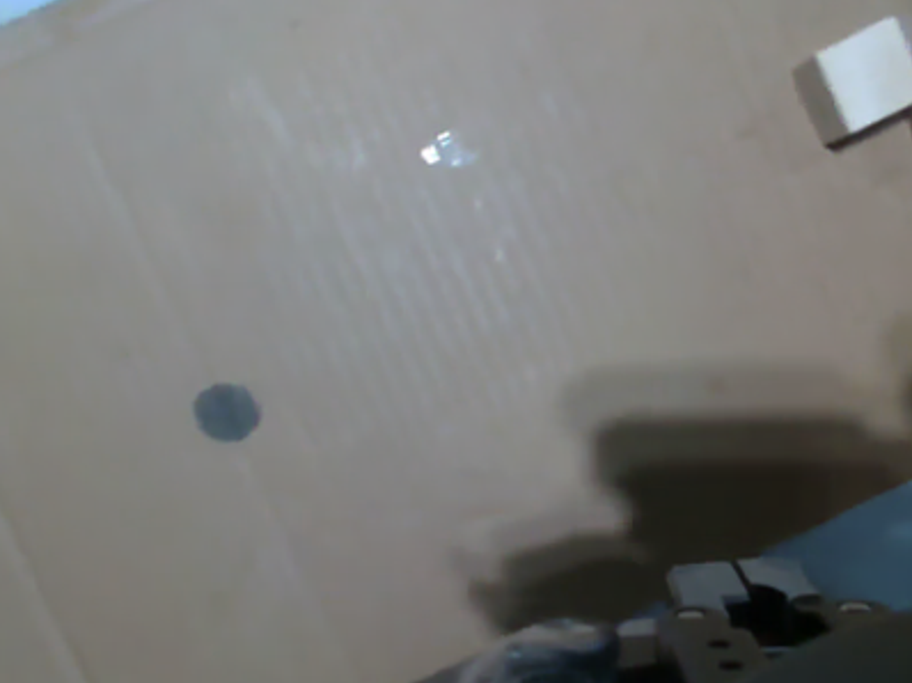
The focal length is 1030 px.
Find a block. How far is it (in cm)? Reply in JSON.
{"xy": [858, 81], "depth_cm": 35.6}
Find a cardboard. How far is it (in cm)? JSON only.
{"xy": [415, 184], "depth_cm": 37.8}
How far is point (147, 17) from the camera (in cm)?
37.0
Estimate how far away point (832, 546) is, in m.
0.398
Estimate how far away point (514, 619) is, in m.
0.388
